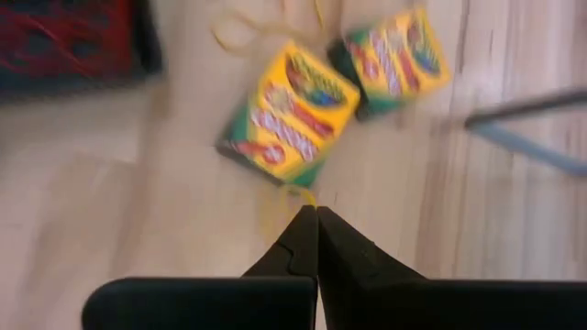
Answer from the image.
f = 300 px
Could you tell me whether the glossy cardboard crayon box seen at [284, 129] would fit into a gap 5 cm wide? No
